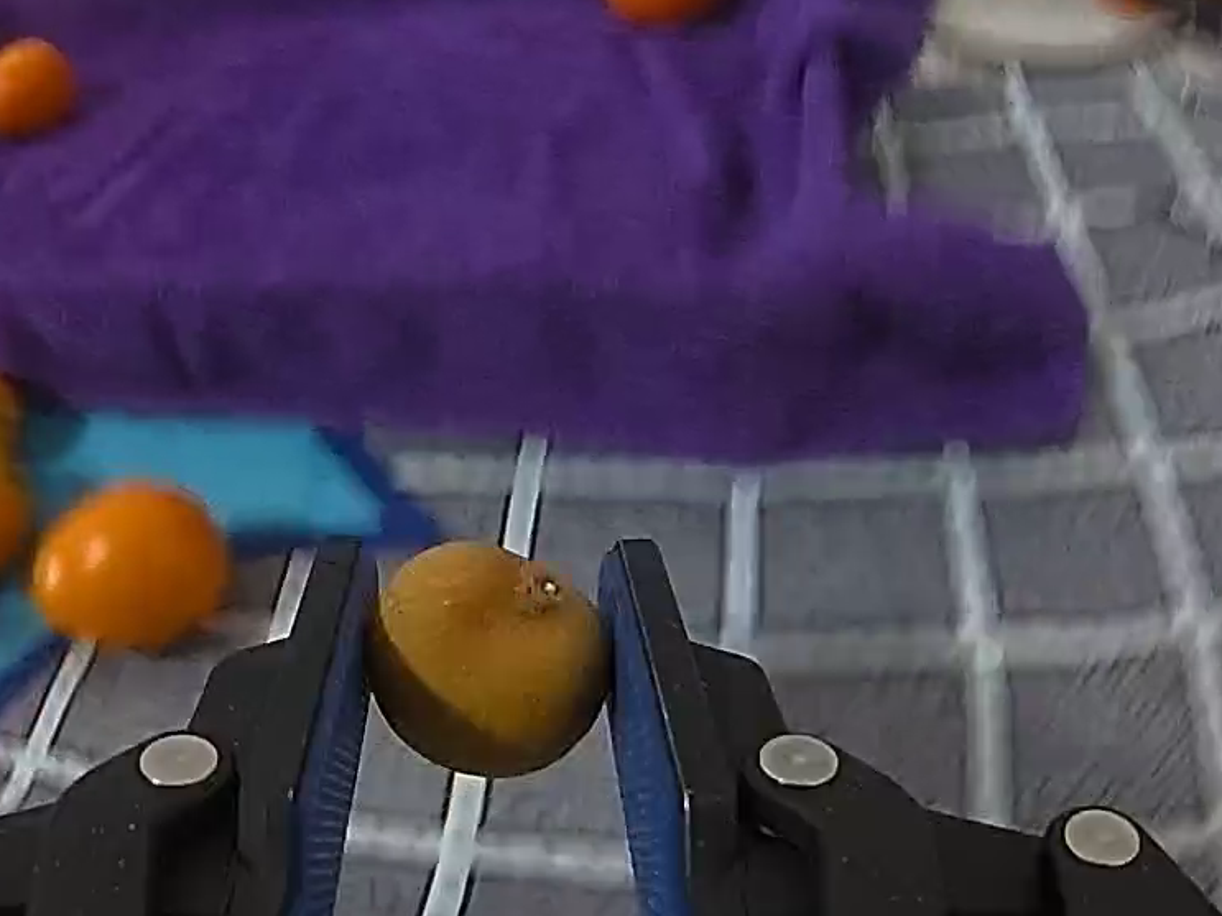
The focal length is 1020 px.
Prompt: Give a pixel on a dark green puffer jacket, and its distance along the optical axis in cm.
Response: I can't answer that: there isn't a dark green puffer jacket in the photo.

Prompt: Is the width of the yellow fruit at (489,658) above 4 cm?
Response: No.

